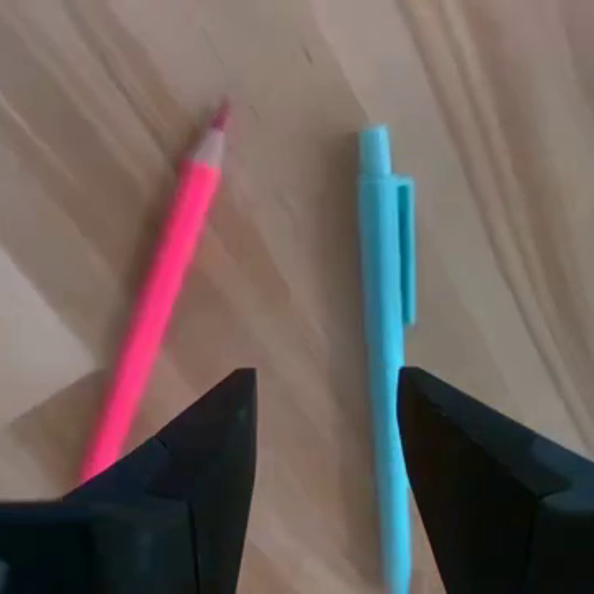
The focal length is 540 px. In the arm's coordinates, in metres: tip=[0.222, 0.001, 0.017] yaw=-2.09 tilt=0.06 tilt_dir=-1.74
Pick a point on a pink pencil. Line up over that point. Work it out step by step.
Pink pencil: pixel (152, 297)
Going straight down, the gripper lands at: (316, 328)
Error right in the picture ≈ -0.041 m
Error up in the picture ≈ 0.010 m
Picture right, in the arm's axes = (cos(yaw), sin(yaw)) = (cos(-2.09), sin(-2.09)) = (-0.496, -0.868)
Picture up, in the arm's axes = (-sin(yaw), cos(yaw)) = (0.868, -0.496)
Move = error right × picture right + error up × picture up = -0.041 × (-0.496, -0.868) + 0.010 × (0.868, -0.496) = (0.029, 0.031) m
Goal = tip + move = (0.222, 0.001) + (0.029, 0.031) = (0.251, 0.032) m
Length of the move = √(0.029² + 0.031²) = 0.042 m
Lined up before moving (within 0.02 m)? 0.042 ≥ 0.02, so no
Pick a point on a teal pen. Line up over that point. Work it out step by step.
Teal pen: pixel (386, 330)
Going straight down, the gripper lands at: (316, 328)
Error right in the picture ≈ 0.017 m
Error up in the picture ≈ 0.000 m
Picture right, in the arm's axes = (cos(yaw), sin(yaw)) = (cos(-2.09), sin(-2.09)) = (-0.496, -0.868)
Picture up, in the arm's axes = (-sin(yaw), cos(yaw)) = (0.868, -0.496)
Move = error right × picture right + error up × picture up = 0.017 × (-0.496, -0.868) + 0.000 × (0.868, -0.496) = (-0.008, -0.015) m
Goal = tip + move = (0.222, 0.001) + (-0.008, -0.015) = (0.214, -0.014) m
Length of the move = √((-0.008)² + (-0.015)²) = 0.017 m
Lined up before moving (within 0.02 m)? 0.017 < 0.02, so yes
